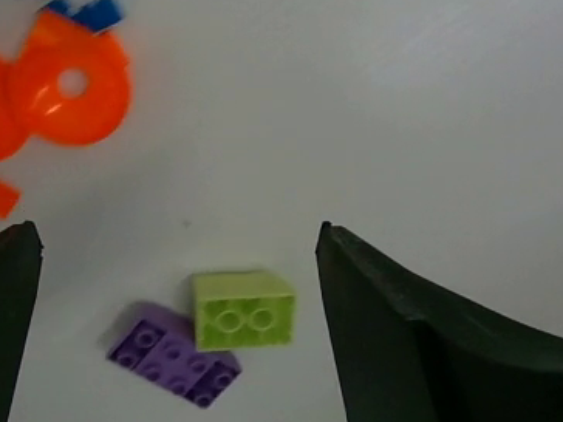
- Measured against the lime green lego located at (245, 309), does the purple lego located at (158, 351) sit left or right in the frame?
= left
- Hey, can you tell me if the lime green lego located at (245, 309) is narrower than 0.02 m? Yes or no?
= No
